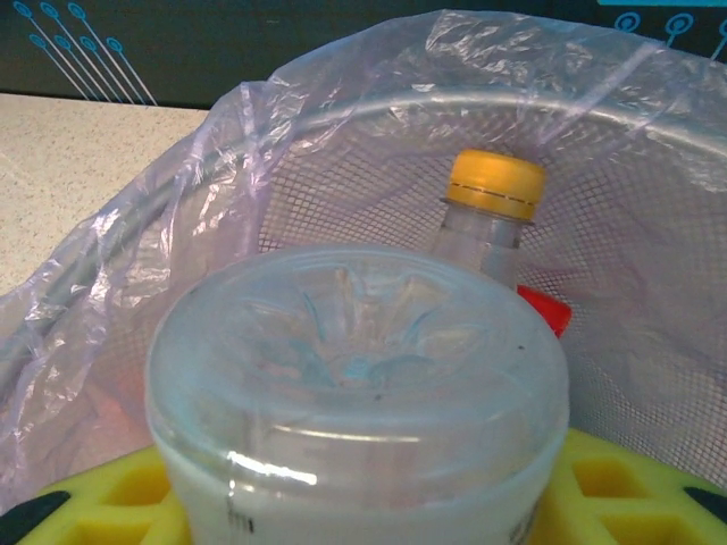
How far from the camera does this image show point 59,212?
0.52 meters

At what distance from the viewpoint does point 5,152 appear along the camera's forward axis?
579 mm

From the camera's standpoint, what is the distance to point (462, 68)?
0.14m

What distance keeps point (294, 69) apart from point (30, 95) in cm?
68.6

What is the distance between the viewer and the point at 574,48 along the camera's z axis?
13.5 centimetres

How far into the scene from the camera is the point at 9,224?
0.53 meters

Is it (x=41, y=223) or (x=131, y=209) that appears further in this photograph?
(x=41, y=223)

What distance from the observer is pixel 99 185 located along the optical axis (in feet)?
1.74

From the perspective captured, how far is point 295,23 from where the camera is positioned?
1.377ft

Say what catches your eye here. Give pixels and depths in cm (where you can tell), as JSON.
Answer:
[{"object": "red cap", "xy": [545, 310]}, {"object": "thin liner", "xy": [285, 126]}, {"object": "clear bottle", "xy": [358, 387]}, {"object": "yellow-capped bottle", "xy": [491, 193], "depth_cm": 12.1}]

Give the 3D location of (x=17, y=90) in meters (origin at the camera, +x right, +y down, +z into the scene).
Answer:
(-0.489, -0.263, 0.620)

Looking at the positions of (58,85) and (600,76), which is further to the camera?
(58,85)

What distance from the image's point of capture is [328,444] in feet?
0.18

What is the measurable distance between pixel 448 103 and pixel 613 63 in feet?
0.17

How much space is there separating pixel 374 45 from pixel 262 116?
0.04m

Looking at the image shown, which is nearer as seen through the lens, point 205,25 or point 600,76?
point 600,76

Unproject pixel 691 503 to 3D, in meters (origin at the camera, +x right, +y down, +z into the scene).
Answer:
(0.043, 0.030, 0.059)

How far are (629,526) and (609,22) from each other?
0.41 meters
